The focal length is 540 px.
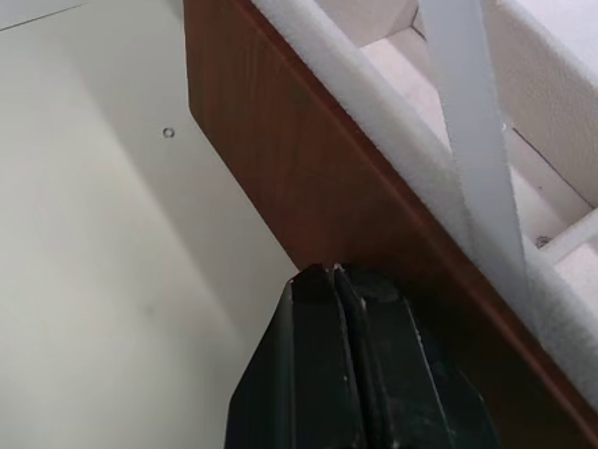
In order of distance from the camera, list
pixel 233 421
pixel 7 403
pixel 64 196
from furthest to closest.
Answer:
pixel 64 196
pixel 7 403
pixel 233 421

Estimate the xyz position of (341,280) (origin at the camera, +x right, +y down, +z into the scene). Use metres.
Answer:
(0.007, 0.009, 0.088)

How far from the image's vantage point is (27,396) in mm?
108

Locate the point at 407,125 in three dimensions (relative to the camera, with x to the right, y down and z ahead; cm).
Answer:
(1.5, -1.4, 7.5)

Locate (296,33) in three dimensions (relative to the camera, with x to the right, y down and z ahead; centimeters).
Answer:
(0.0, -3.2, 8.8)

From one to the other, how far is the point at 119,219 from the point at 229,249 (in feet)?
0.092

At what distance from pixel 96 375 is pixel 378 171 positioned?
0.075m

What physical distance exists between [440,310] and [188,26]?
0.276 ft

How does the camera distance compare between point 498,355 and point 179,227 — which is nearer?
point 498,355

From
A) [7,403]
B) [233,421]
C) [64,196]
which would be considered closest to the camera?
[233,421]

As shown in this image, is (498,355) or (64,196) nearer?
(498,355)

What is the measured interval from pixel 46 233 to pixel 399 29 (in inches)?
4.41

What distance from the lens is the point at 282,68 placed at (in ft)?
0.299

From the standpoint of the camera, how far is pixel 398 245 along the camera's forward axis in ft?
0.263

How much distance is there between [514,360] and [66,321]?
9.2 centimetres

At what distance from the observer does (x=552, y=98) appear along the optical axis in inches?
5.28

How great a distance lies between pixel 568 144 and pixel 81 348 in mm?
128

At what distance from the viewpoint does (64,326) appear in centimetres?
11.6

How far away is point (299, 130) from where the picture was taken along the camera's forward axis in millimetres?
95

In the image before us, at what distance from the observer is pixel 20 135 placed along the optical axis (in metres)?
0.137

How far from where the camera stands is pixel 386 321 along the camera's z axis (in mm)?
72

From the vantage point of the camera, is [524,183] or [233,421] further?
[524,183]

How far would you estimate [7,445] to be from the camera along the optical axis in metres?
0.103
